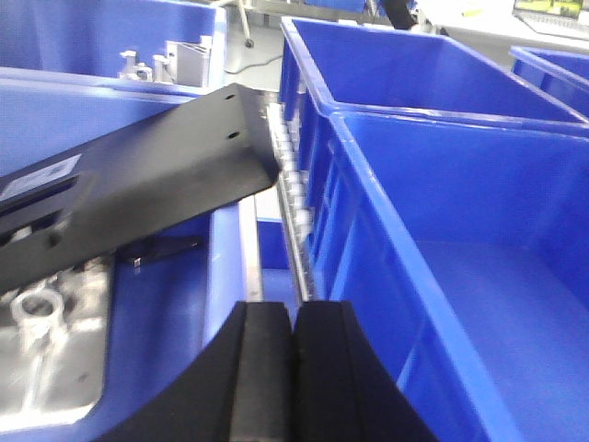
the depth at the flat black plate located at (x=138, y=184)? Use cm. 34.1cm
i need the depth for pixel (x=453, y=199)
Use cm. 56.1cm
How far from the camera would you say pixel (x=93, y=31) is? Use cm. 79.8cm
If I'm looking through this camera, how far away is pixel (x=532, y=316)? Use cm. 50.5cm
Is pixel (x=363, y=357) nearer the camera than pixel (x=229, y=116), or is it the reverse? pixel (x=363, y=357)
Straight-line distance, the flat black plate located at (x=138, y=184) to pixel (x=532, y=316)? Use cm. 43.9cm
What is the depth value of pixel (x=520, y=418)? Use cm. 39.6cm
